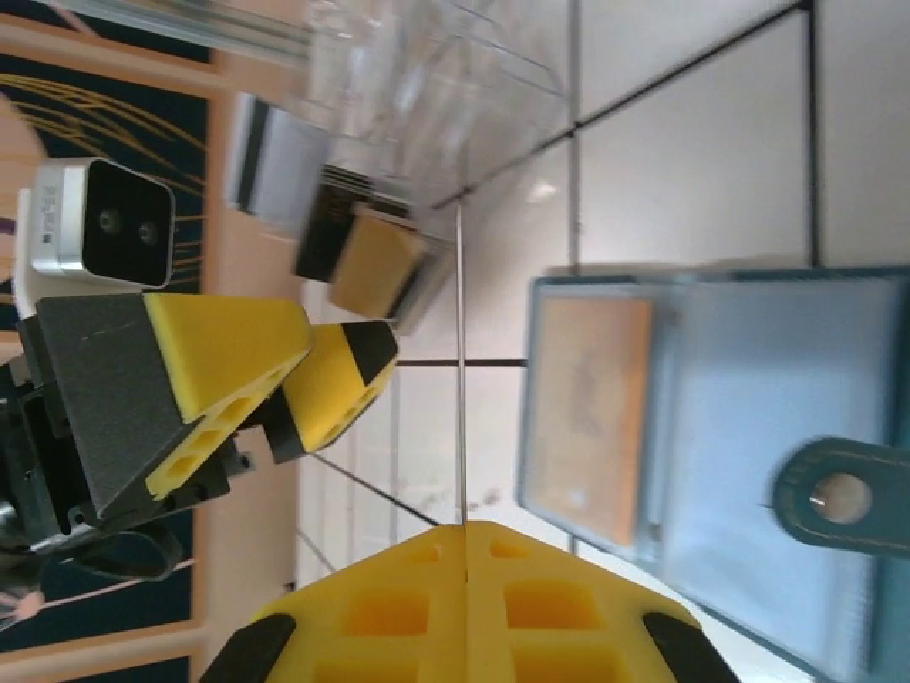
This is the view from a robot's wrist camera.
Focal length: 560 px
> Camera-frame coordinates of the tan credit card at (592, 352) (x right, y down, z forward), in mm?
(51, 2, 209)
